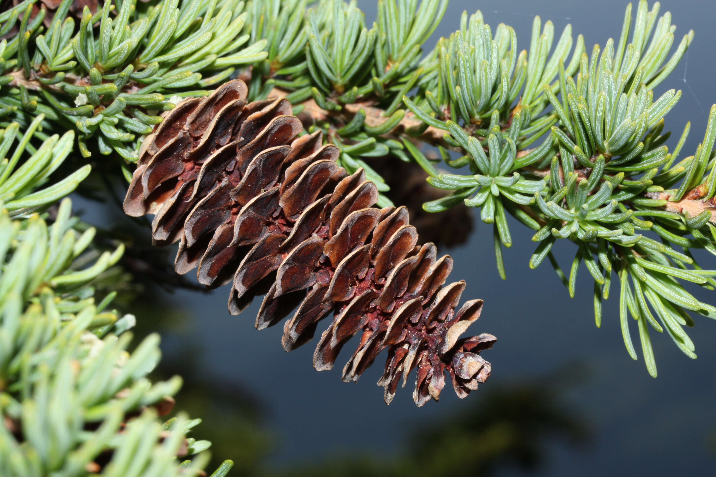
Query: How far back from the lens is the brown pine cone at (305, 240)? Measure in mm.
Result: 94 mm
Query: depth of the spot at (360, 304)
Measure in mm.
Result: 92 mm
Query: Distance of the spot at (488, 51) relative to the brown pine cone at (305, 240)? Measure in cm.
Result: 4.8 cm
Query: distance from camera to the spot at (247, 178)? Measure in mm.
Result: 94 mm
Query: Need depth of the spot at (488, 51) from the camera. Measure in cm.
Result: 11.0 cm
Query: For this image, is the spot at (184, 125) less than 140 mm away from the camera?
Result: yep
